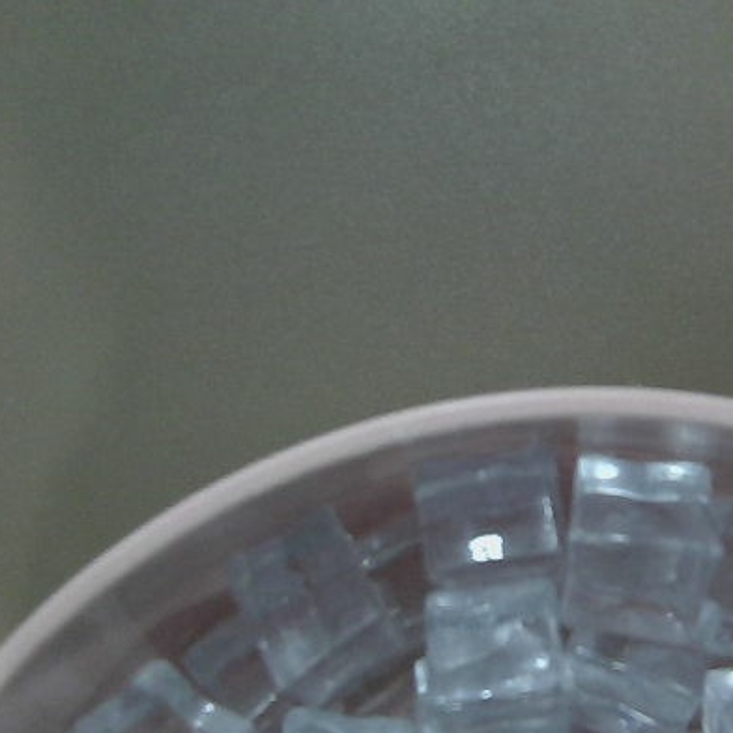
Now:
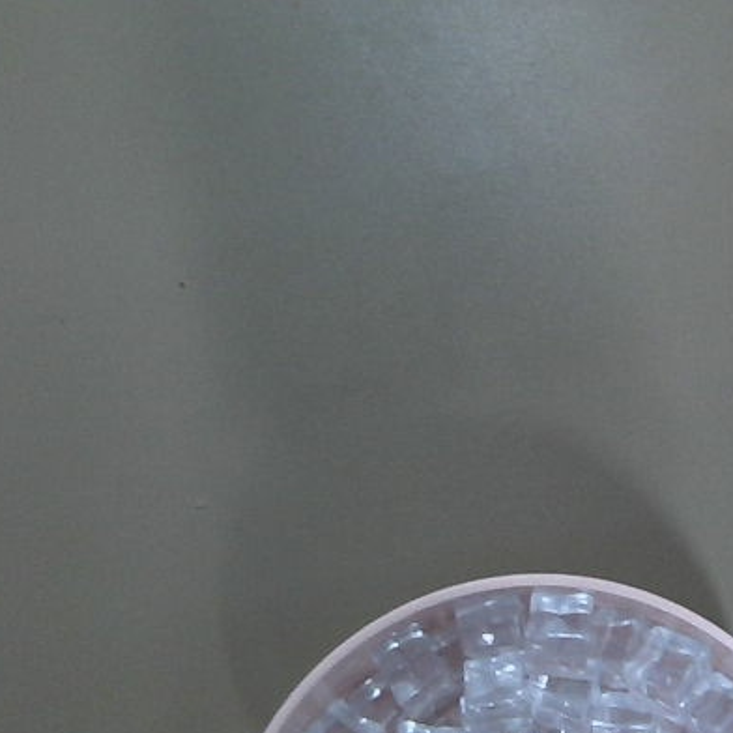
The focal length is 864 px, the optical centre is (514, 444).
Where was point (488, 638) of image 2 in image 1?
[482, 549]
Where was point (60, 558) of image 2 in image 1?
out of view
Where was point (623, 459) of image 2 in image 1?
[728, 243]
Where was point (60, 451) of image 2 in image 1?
out of view
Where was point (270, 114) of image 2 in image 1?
out of view
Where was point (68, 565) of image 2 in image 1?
out of view
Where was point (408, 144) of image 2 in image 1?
out of view
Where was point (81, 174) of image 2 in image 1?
out of view
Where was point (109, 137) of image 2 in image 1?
out of view
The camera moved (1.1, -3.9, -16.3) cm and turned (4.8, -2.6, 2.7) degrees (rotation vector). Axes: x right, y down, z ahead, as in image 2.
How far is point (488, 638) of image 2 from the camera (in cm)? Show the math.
Match in image 1: (482, 549)
Lens distortion: small
Without the rotation = (482, 549) rotated by (-4.8, 2.6, -2.7) degrees = (528, 624)
Parallax in x = 528 - 488 = 40 px
Pixels from centre = 528 - 514 = 14 px
Depth = (focal length * move right - pixels from centre * move ahead) / parallax = (864 * 1.1 - 14 * (-16.3)) / 40 = (950.4 - (-228.2)) / 40 = 1178.6 / 40 = 29.5 cm
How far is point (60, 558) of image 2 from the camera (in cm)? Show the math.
Match in image 1: out of view, so can't triangulate
Depth by eye ~ 37.2 cm
